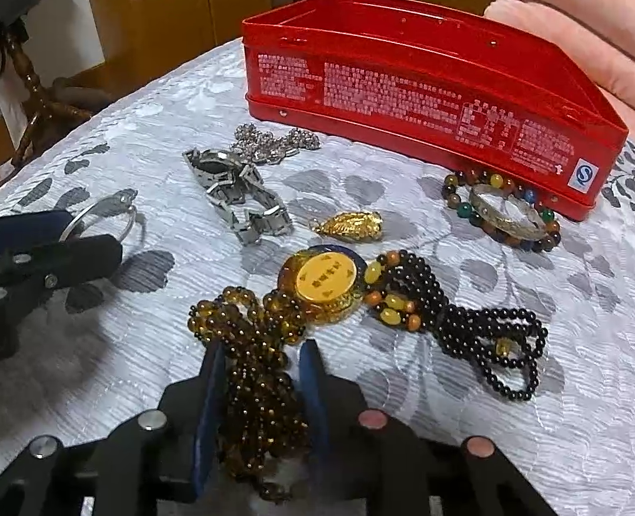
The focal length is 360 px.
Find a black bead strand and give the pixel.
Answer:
[487,339]

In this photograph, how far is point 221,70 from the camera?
0.295 meters

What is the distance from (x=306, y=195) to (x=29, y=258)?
130 mm

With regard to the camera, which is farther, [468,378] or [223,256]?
[223,256]

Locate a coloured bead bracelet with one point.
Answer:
[502, 215]

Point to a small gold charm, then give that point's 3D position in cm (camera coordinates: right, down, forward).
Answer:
(349, 226), at (1.4, -1.4, 15.9)

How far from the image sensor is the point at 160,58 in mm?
1295

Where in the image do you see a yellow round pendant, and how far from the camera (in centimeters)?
[323, 283], 13.5 centimeters

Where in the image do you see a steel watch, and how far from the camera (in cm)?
[234,191], 16.2 cm

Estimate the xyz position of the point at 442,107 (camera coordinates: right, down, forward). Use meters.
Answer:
(0.071, -0.082, 0.180)

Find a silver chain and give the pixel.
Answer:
(273, 142)

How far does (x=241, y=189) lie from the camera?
161mm

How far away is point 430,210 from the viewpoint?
7.12 inches

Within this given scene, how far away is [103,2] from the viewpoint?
111.2 cm

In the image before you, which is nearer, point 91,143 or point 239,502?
point 239,502

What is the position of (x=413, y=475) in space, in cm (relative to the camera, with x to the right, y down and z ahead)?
(2.1, 4.3, 6.1)

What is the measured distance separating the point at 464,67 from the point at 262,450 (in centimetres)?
19.1

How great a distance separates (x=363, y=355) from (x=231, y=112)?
0.644 ft

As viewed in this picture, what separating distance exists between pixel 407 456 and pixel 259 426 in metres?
0.048

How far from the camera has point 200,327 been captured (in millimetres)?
123

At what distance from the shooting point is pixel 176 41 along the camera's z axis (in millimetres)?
1293

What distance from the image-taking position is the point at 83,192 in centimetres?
17.8

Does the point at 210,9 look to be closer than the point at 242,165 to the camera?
No
